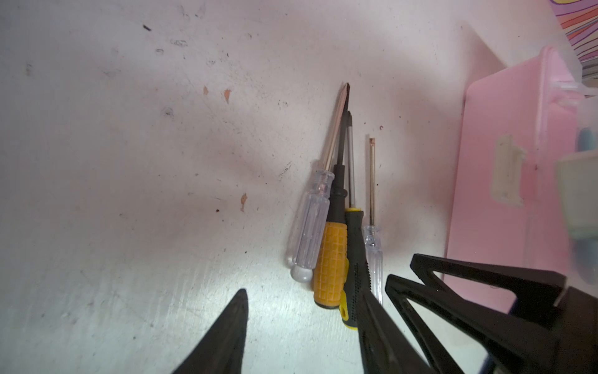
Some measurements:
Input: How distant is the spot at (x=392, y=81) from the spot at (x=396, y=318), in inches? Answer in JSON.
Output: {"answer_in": 8.6}
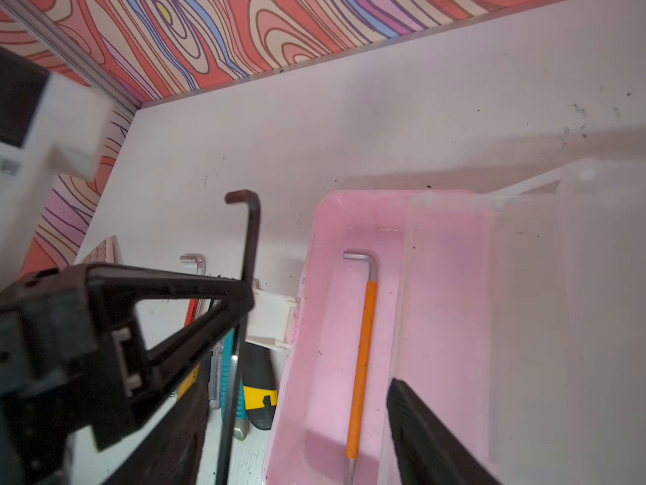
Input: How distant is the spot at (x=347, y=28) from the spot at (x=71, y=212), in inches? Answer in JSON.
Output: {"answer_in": 26.7}
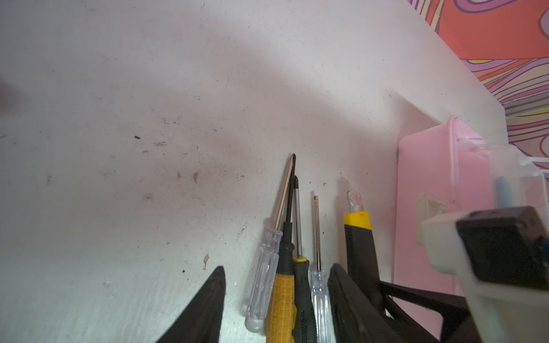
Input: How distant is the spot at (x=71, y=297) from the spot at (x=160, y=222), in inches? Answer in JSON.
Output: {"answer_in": 2.3}
